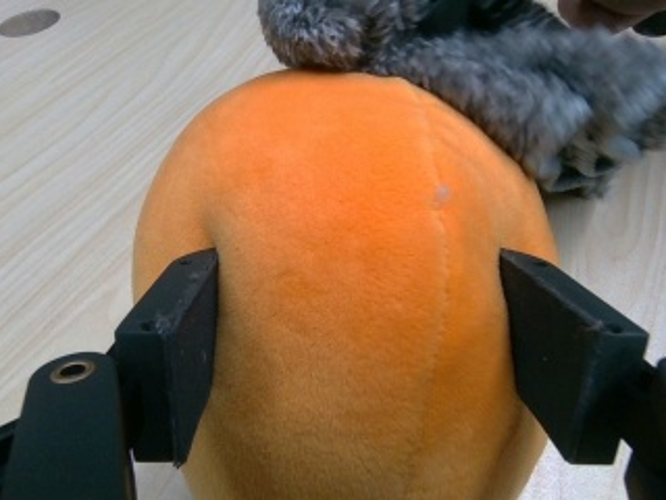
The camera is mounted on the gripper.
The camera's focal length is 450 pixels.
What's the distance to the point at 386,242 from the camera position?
Approx. 0.075 metres
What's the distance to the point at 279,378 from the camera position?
Approx. 0.075 metres
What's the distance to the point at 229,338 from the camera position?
Approx. 0.080 metres
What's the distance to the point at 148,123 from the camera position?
Approx. 0.268 metres
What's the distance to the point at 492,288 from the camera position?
Approx. 0.082 metres
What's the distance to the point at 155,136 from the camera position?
Approx. 0.260 metres
